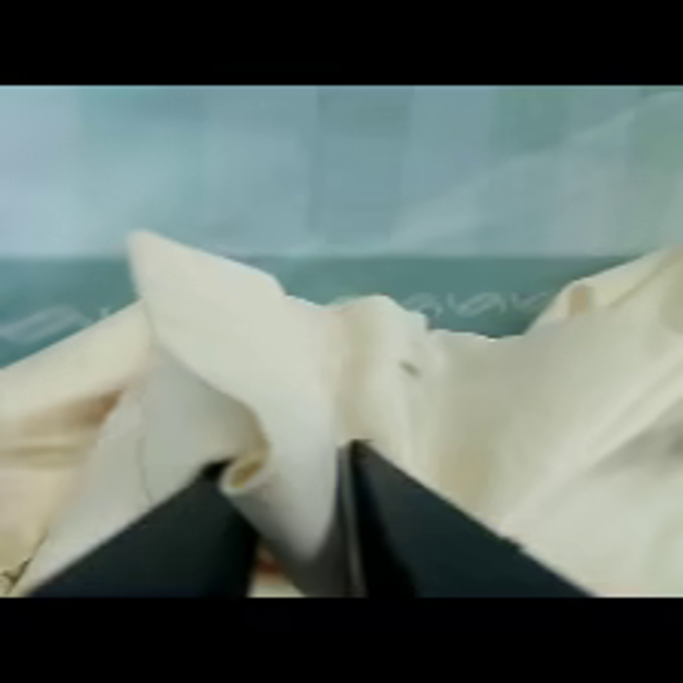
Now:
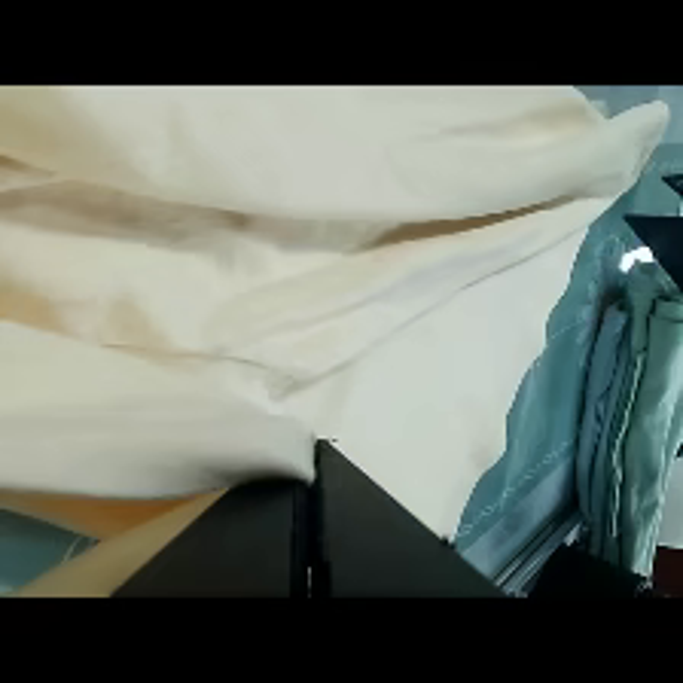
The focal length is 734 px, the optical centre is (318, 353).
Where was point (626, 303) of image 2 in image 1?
out of view
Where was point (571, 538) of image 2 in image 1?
out of view
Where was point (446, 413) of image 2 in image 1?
out of view
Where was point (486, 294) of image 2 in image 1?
out of view
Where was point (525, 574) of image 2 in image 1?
out of view
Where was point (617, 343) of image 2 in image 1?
out of view
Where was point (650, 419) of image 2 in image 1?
out of view
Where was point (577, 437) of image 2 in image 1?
out of view
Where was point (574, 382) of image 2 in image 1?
out of view
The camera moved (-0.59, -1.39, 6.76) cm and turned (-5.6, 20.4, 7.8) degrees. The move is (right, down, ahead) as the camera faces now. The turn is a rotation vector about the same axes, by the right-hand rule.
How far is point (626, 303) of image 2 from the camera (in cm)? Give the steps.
In image 1: out of view, so can't triangulate
Depth by eye ≈ 60.5 cm
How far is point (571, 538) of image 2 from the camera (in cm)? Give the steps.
In image 1: out of view, so can't triangulate
Depth by eye ≈ 64.6 cm
